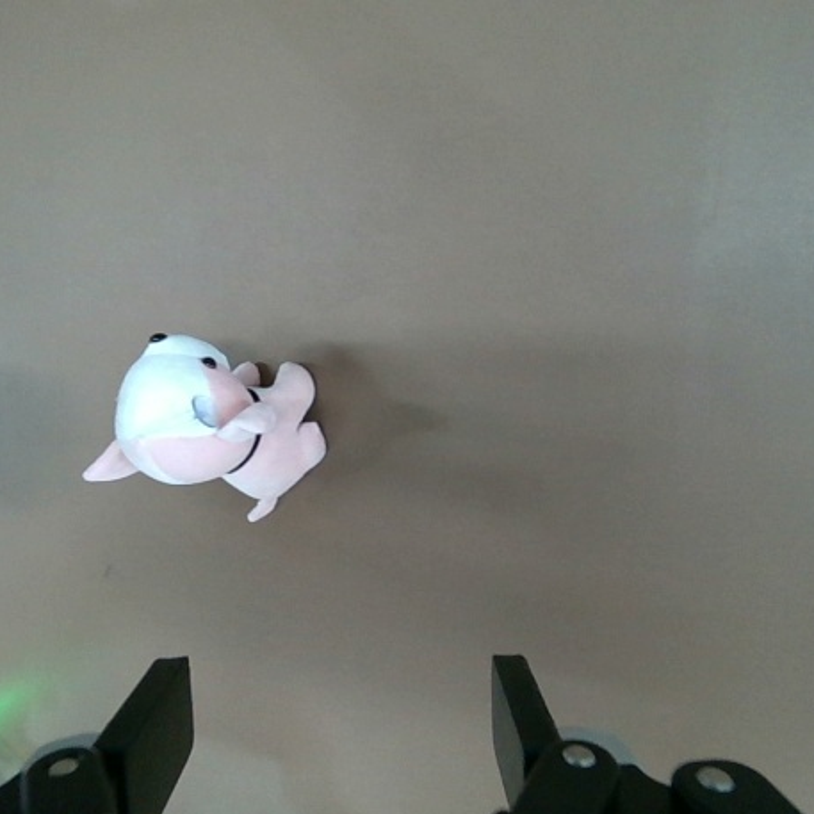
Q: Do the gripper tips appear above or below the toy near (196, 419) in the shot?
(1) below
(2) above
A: (1) below
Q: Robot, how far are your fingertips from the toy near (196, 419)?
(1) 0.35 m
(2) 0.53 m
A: (1) 0.35 m
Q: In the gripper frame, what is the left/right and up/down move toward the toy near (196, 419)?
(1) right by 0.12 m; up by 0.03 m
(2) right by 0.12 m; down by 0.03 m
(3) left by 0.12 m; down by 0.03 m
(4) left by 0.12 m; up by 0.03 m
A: (4) left by 0.12 m; up by 0.03 m
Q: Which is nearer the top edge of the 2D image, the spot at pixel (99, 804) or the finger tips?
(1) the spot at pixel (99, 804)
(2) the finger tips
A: (2) the finger tips
